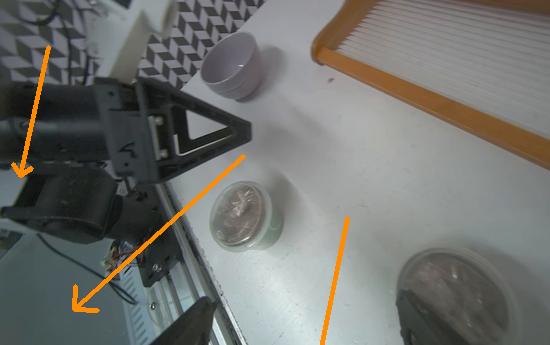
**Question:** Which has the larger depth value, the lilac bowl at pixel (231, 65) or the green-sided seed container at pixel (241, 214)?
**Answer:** lilac bowl

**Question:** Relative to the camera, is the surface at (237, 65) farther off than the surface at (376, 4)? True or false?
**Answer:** true

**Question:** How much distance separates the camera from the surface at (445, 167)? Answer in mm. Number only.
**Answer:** 219

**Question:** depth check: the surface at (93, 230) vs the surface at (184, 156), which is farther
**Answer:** surface at (93, 230)

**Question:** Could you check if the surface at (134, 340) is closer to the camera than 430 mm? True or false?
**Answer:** true

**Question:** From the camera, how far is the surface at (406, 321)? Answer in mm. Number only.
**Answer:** 75

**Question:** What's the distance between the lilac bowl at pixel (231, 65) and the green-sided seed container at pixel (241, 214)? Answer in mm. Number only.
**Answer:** 317

